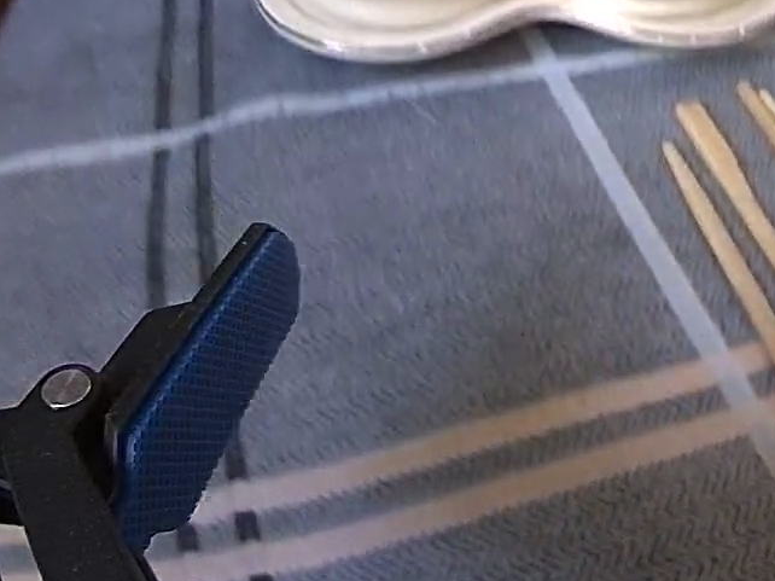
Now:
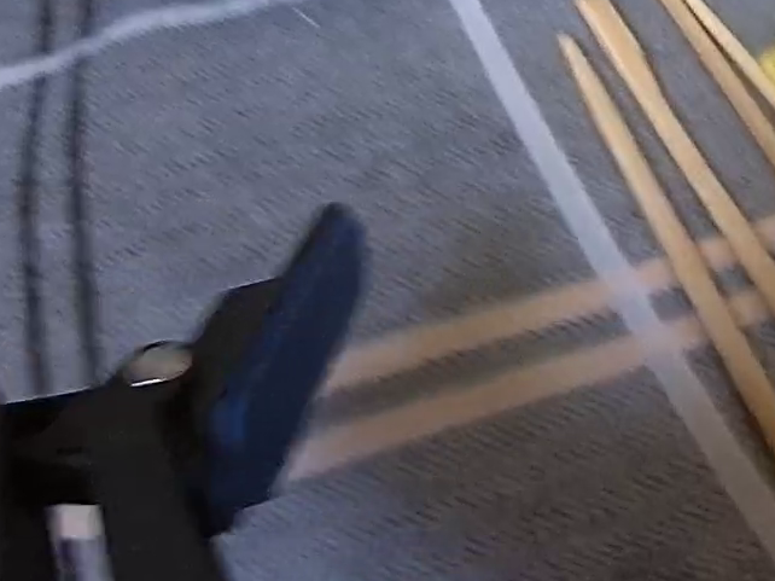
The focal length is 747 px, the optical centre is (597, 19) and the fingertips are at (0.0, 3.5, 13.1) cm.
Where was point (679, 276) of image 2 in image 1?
[772, 358]
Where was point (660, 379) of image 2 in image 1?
[758, 447]
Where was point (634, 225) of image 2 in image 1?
[732, 313]
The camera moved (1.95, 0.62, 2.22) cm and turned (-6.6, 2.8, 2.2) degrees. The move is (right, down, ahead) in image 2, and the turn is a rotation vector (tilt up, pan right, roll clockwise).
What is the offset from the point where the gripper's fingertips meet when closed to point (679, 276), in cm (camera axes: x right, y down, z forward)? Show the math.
In image 1: (772, 358)
Lens distortion: too large to triangulate
Estimated depth ≈ 15.4 cm
Right of the camera ≈ 1.8 cm
Down from the camera ≈ 5.6 cm
Offset = (right, down, depth) - fingertips = (1.8, 5.6, 15.4) - (0.0, 3.5, 13.1) = (1.8, 2.1, 2.3) cm
If I closed now, would that point be between the fingertips? no
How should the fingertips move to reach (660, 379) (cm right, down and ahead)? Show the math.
In image 1: (758, 447)
Lens distortion: too large to triangulate
Estimated depth ≈ 13.6 cm
Right of the camera ≈ 1.3 cm
Down from the camera ≈ 7.2 cm
Offset = (right, down, depth) - fingertips = (1.3, 7.2, 13.6) - (0.0, 3.5, 13.1) = (1.3, 3.7, 0.5) cm
If I closed now, would that point be between the fingertips? no
